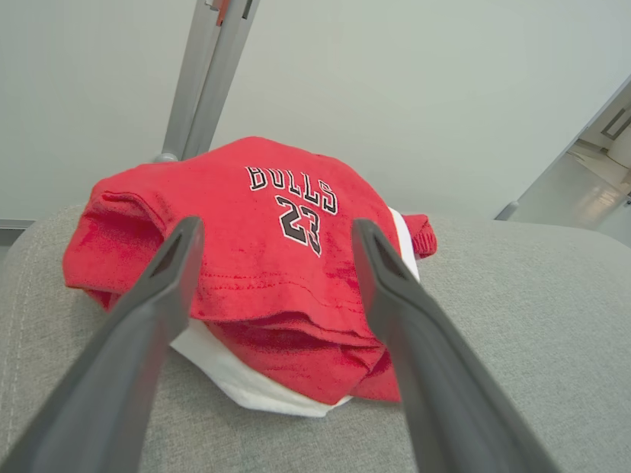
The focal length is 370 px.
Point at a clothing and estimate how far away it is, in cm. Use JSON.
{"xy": [265, 282], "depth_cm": 16.2}
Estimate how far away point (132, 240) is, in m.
0.191
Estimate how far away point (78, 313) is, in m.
0.234
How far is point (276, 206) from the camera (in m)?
0.196
